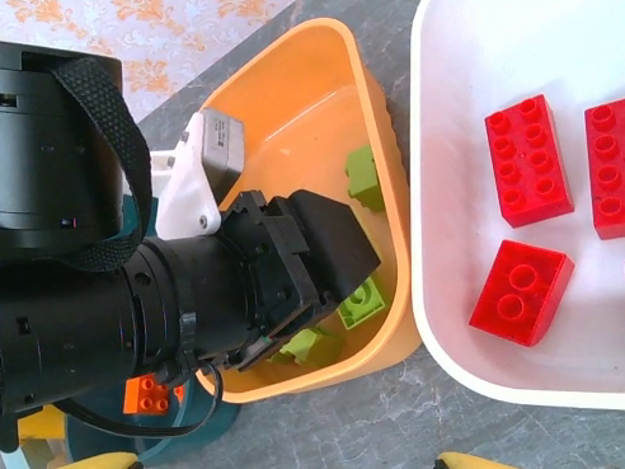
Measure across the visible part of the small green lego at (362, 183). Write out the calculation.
Real size ≈ 3.9 cm
Opposite edges: (355, 151), (368, 209)
Size in pixels = √((368 − 355)² + (209 − 151)²) = 59 px
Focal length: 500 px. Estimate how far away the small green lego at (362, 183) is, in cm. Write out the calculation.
Depth = focal length × real size / size in pixels = 500 × 3.9 / 59 = 33.1 cm
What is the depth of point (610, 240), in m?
0.244
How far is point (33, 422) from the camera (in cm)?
44.9
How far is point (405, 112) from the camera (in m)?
0.347
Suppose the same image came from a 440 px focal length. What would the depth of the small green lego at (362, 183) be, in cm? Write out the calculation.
Depth = focal length × real size / size in pixels = 440 × 3.9 / 59 = 29.1 cm
